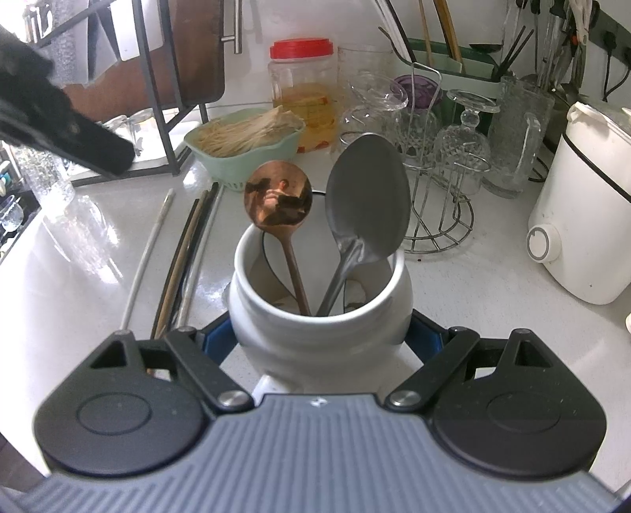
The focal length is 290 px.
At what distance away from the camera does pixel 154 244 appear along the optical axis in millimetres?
295

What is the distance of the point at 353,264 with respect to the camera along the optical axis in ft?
0.368

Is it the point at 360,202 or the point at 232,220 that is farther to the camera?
the point at 232,220

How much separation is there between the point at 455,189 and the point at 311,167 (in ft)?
0.634

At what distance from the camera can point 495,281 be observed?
9.89 inches

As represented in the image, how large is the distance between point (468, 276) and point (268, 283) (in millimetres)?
216

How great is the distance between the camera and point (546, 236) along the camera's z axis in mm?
229

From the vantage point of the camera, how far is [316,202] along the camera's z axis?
117mm

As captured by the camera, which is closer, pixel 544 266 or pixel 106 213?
pixel 544 266

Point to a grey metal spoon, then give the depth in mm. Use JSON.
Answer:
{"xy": [369, 197], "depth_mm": 100}

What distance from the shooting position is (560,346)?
192 millimetres

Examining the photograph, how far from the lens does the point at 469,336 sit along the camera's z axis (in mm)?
83

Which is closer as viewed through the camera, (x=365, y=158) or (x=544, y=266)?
(x=365, y=158)

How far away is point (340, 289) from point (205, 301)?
17.2 centimetres

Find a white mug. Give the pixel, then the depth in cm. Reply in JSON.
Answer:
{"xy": [316, 355], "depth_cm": 9.2}

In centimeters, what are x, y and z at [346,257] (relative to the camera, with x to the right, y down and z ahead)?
(1.0, 0.6, 11.3)

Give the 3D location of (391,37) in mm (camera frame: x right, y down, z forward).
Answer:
(96, -277, 315)

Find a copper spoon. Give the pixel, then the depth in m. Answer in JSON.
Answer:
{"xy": [278, 201], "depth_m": 0.111}

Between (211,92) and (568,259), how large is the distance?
1.697 feet

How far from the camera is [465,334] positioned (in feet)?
0.276
